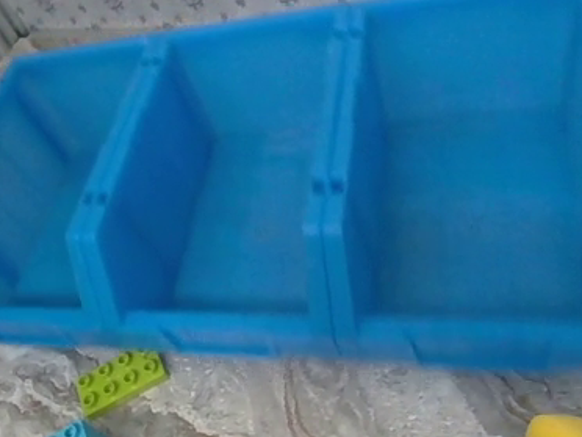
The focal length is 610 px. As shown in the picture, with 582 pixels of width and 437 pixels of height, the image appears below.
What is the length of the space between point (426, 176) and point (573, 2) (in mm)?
143

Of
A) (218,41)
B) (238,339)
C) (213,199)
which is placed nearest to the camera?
(238,339)

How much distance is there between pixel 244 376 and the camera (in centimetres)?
40.9

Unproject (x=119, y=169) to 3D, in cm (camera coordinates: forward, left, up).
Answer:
(39.5, 11.3, 3.2)

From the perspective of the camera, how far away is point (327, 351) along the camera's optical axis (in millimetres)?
355

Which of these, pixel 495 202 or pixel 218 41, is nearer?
pixel 495 202

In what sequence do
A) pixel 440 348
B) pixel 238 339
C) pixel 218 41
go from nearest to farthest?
1. pixel 440 348
2. pixel 238 339
3. pixel 218 41

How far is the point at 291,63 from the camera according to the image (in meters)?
0.469

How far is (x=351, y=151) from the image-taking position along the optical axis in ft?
1.179

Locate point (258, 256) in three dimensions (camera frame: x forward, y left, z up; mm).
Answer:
(454, 24, -28)

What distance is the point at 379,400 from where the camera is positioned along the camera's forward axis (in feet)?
1.246

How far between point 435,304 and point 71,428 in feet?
0.797

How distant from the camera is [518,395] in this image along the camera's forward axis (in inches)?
14.33

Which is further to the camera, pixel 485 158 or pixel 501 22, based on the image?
pixel 485 158

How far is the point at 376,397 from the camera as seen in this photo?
38.2 cm

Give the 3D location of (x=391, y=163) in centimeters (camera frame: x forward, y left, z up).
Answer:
(47.7, -7.6, 4.2)

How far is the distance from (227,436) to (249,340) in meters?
0.073

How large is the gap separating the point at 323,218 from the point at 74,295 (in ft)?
0.803

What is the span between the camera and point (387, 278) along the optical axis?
1.369 feet

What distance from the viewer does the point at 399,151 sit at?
18.98 inches

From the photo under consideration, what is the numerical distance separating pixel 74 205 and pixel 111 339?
179 mm

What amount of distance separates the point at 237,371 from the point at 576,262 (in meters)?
0.224

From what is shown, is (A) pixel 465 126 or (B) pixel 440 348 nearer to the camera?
(B) pixel 440 348
